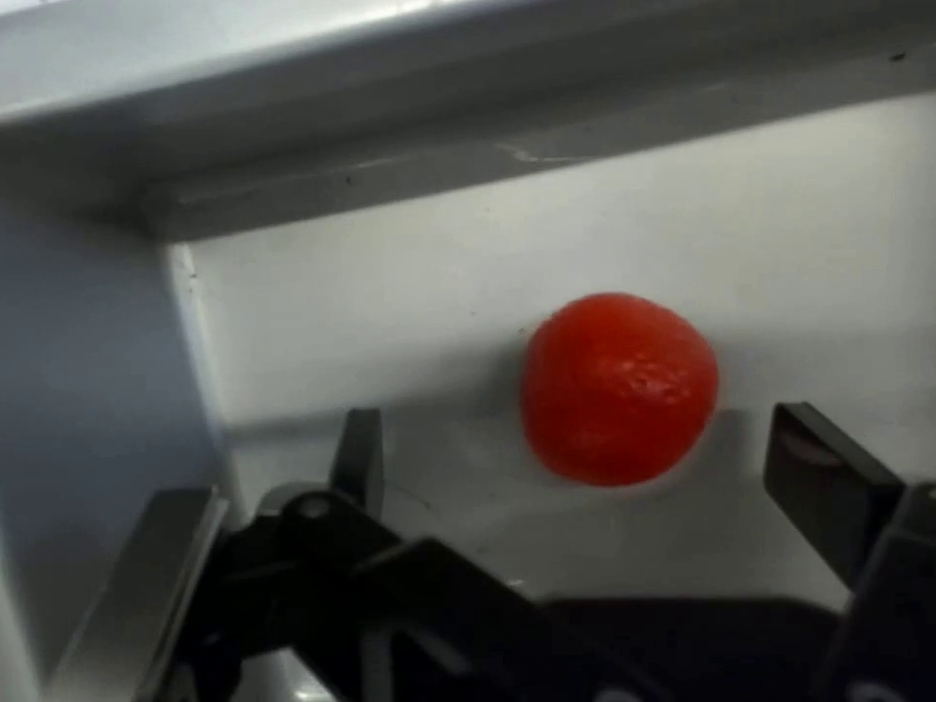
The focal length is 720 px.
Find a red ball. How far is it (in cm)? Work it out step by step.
Location: (618, 391)
Edge pixels: (521, 378), (717, 403)
Size in pixels = sqrt((717 - 521)^2 + (403 - 378)^2) = 198 px
Real size ≈ 4.5 cm
Depth = focal length * real size / size in pixels = 720 * 4.5 / 198 = 16.4 cm
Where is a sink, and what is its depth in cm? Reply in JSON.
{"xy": [381, 263], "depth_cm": 17.9}
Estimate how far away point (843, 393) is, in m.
0.171
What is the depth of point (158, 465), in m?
0.168
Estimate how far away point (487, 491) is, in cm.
18.7
